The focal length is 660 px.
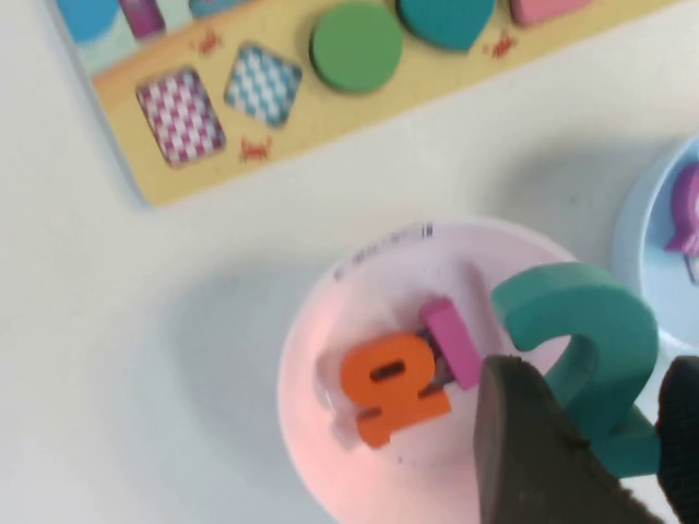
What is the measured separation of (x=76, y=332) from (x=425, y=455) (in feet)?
0.477

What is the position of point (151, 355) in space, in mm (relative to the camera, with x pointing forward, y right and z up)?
(262, -79, -34)

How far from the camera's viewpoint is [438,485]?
264 millimetres

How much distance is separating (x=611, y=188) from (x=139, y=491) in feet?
0.732

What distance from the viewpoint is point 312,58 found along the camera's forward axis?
25.1 centimetres

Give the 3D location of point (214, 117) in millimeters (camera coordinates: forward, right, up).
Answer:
(255, -52, 58)

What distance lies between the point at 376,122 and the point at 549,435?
192 mm

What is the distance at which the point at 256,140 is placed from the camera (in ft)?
0.838

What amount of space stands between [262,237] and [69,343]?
0.280 ft

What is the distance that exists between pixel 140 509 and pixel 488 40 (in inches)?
9.00

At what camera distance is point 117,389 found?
26.2 cm

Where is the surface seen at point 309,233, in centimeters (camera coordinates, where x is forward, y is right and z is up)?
(26.3, -1.7, 1.4)

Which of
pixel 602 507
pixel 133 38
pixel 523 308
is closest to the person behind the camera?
pixel 602 507

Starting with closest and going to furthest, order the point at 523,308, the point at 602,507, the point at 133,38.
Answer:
1. the point at 602,507
2. the point at 523,308
3. the point at 133,38

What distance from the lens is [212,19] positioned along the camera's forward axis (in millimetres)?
252

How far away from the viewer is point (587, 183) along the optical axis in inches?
10.54

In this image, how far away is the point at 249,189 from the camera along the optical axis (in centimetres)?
26.1

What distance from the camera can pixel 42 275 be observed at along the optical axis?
0.259 metres

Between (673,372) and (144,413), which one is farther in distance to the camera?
(144,413)

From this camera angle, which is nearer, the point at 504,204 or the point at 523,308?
the point at 523,308

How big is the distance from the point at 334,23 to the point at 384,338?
4.75 inches

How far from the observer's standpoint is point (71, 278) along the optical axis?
25.9cm

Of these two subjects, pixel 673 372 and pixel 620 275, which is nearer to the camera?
pixel 673 372
